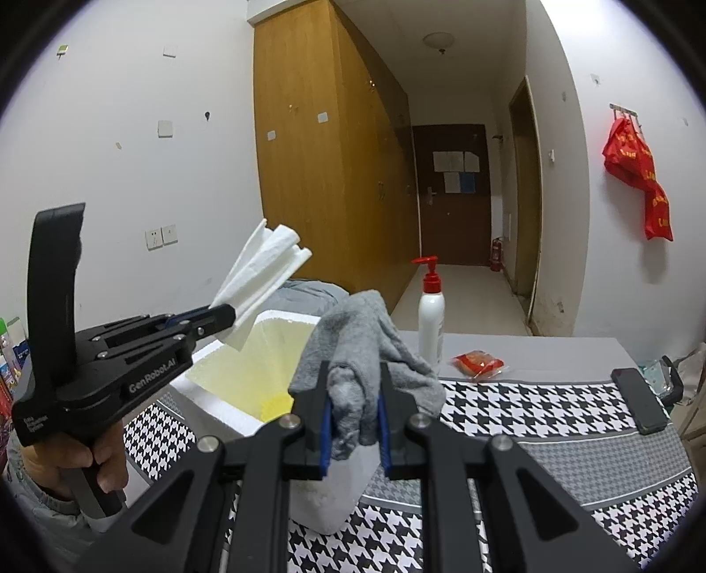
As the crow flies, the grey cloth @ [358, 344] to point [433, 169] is 3.9 m.
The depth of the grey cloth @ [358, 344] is 0.1 m.
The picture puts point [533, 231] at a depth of 2.2 m.
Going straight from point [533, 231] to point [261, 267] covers 2.7 m.
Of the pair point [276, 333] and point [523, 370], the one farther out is point [523, 370].
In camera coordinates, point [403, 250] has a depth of 2.8 m.
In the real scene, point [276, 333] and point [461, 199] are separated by 3.7 m, point to point.
